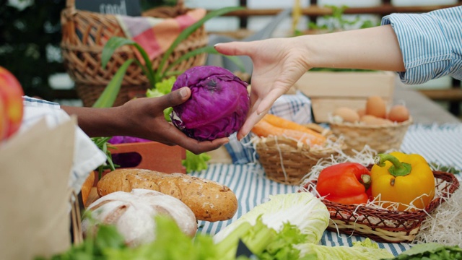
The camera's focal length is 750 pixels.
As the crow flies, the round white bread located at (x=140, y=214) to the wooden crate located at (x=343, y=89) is 121 centimeters.
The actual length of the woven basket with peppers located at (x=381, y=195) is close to 26 centimeters.
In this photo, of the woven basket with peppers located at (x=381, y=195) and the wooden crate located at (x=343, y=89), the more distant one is the wooden crate.
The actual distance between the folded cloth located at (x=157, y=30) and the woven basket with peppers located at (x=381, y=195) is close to 90 centimeters.
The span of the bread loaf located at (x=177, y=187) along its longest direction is 22 centimeters.
